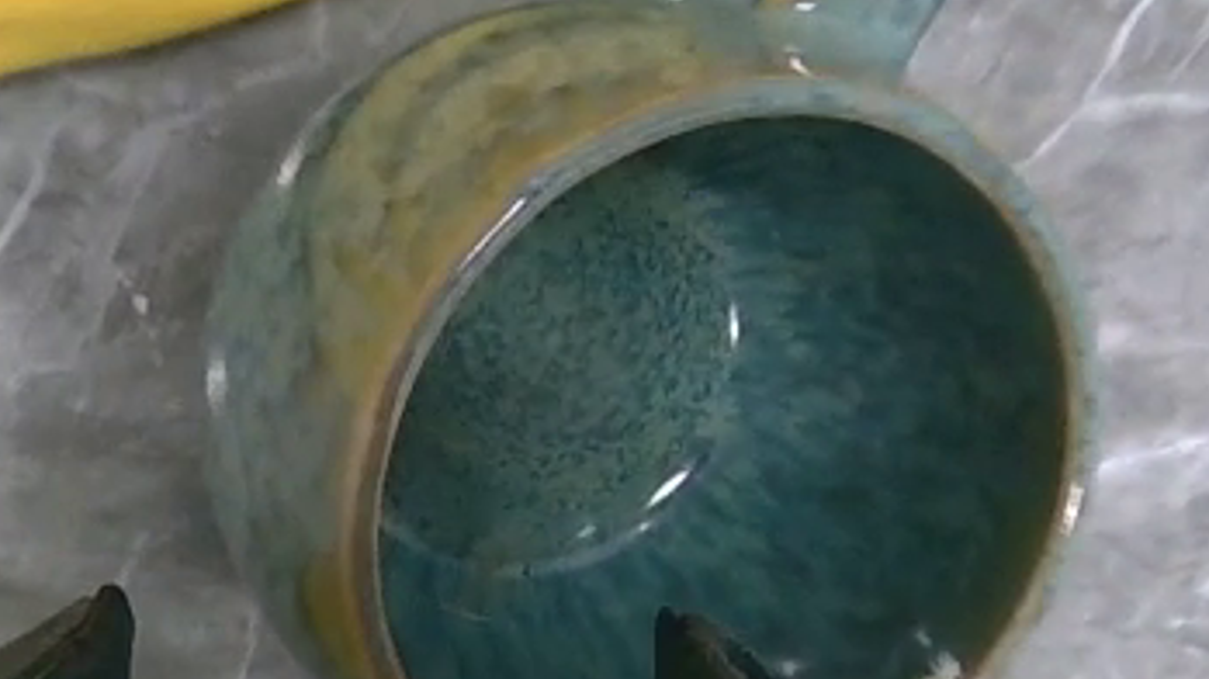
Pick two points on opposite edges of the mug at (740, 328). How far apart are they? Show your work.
Physical size: about 9.8 cm
Endpoints: (491, 17), (1000, 653)
Size in the image = sqrt((1000 - 491)^2 + (653 - 17)^2) = 815 px
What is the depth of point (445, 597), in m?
0.210
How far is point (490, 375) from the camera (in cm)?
21.1
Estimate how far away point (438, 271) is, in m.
0.130
